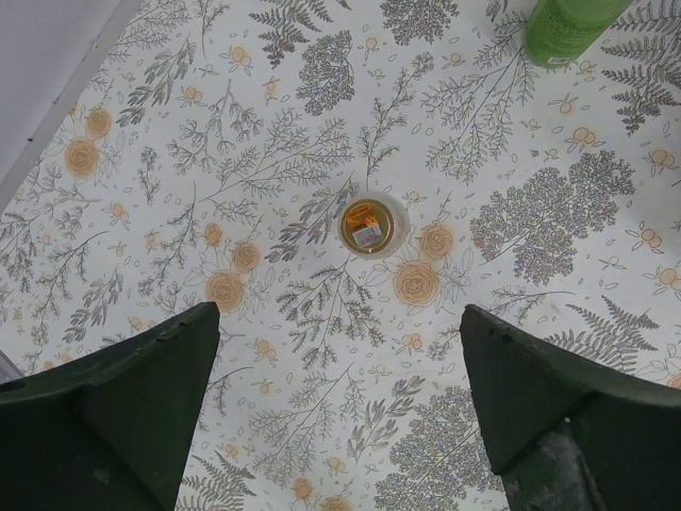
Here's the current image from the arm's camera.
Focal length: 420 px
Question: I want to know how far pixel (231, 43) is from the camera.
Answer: Approx. 377 mm.

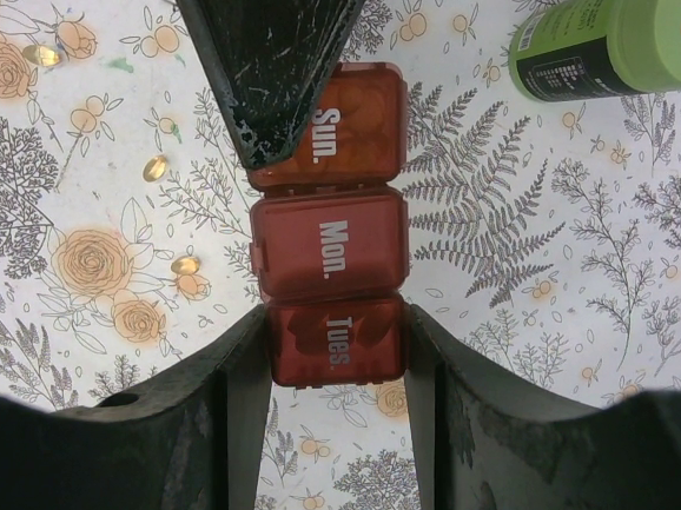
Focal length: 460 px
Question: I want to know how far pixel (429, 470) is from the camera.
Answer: Approx. 103 mm.

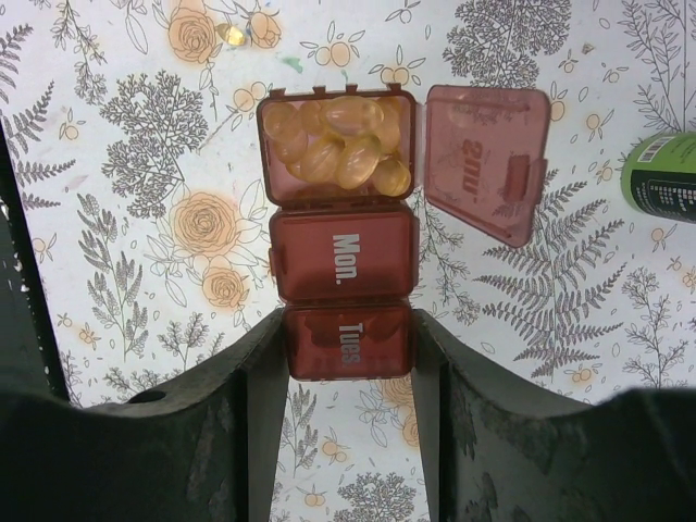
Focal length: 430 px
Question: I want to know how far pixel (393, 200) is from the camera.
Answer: Approx. 112 mm.

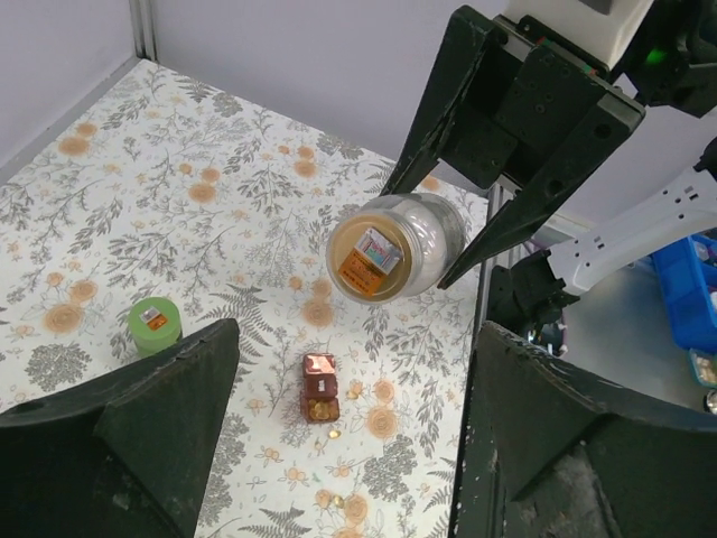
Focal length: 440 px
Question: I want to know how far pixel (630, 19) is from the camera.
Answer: Approx. 188 mm.

